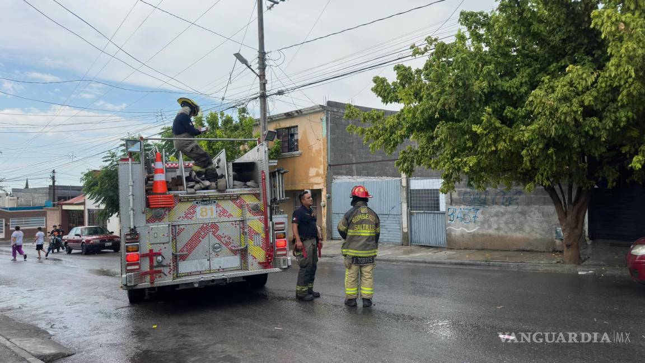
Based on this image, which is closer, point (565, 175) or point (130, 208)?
point (130, 208)

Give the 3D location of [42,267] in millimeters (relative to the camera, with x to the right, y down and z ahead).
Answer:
(-9645, 2964, 16875)

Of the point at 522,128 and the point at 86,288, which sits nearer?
the point at 522,128

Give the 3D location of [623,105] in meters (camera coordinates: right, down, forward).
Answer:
(4.88, -1.24, 7.93)

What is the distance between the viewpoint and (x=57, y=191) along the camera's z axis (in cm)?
6456

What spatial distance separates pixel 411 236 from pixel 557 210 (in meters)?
6.53

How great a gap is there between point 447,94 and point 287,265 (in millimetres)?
4633

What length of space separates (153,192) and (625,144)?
8.21m

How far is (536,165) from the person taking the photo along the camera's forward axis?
9.08 m

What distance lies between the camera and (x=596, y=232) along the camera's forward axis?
485 inches

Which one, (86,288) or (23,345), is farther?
(86,288)

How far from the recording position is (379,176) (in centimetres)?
2200

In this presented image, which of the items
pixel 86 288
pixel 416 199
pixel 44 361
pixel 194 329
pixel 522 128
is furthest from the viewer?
pixel 416 199

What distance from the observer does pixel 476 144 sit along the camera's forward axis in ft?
31.5

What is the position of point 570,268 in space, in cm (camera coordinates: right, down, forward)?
(519, 182, 1022)

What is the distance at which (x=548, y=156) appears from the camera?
8.77 meters

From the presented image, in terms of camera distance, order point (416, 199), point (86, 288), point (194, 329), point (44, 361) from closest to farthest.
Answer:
point (44, 361)
point (194, 329)
point (86, 288)
point (416, 199)

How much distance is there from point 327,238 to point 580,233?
37.2 feet

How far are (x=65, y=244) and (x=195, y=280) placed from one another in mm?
22094

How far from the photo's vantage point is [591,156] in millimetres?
9664

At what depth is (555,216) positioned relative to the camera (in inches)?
503

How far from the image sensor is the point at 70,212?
4456 centimetres

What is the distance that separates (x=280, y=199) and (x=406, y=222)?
30.7 ft
